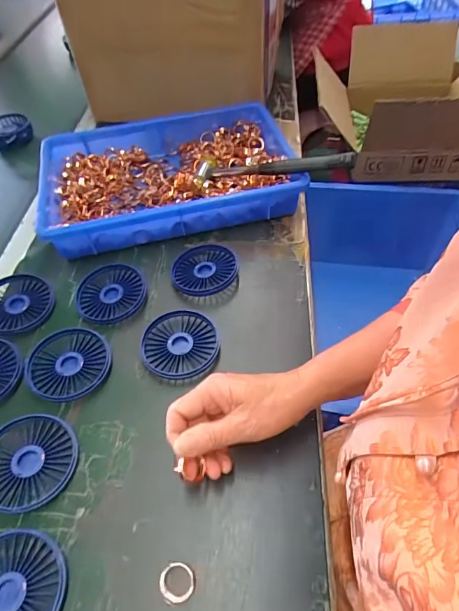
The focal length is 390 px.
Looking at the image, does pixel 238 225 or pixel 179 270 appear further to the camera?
pixel 238 225

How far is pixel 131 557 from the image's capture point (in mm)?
331

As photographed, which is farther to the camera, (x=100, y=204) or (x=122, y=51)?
(x=122, y=51)

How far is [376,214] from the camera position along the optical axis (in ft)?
2.897

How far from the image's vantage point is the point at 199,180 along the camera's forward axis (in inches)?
23.17

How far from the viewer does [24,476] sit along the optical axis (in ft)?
1.197

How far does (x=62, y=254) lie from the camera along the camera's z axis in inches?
21.08

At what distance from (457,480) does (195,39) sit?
72.8cm

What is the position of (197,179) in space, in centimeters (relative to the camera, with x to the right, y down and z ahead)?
(-4.7, -18.8, 58.8)

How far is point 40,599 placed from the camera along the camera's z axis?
0.310 m

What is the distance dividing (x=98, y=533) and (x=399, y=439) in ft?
0.872

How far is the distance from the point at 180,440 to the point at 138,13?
0.745m

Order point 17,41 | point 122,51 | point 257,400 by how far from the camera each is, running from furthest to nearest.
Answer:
point 17,41 > point 122,51 > point 257,400

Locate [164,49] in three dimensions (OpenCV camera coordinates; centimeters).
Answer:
(-12.4, -48.9, 75.5)

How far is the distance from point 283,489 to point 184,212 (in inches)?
13.67

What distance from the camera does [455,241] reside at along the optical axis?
0.281m

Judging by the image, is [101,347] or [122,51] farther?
[122,51]

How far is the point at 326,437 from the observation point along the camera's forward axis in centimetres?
51.9

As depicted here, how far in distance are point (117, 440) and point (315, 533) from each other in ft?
0.662

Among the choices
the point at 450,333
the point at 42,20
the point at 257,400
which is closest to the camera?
the point at 450,333

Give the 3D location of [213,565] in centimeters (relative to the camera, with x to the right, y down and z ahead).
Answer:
(-1.3, 21.4, 32.3)

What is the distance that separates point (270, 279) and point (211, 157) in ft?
0.806

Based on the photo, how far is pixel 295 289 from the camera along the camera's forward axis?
50.4cm
